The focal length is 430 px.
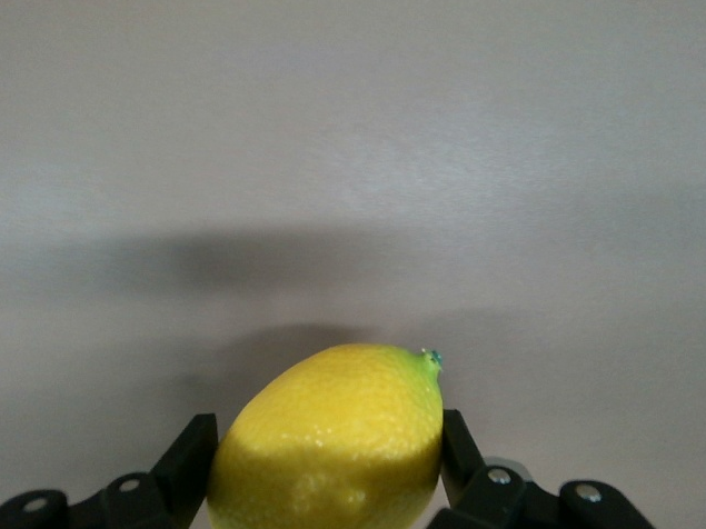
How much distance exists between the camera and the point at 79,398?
0.730ft

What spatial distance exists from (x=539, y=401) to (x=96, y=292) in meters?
0.234

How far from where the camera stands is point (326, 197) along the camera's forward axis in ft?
0.688

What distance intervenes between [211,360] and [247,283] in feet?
0.147

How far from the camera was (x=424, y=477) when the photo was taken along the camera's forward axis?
124 mm

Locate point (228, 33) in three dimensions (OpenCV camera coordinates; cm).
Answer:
(-5.8, -10.7, 19.9)

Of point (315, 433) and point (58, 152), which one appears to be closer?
point (315, 433)

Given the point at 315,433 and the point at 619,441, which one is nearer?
the point at 315,433

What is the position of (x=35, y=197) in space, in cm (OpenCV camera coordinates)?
(-15.5, -3.3, 20.9)

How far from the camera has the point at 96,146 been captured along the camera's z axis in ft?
0.676

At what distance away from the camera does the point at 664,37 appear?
0.201 m

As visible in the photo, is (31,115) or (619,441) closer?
(31,115)

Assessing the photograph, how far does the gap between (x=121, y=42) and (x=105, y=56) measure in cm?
1.0

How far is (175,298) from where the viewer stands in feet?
0.708

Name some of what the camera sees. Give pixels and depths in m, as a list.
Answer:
- lemon (328,449): 0.117 m

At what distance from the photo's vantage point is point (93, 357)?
0.220 m

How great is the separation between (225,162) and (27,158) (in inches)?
3.75

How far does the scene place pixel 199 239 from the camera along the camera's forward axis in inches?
8.35
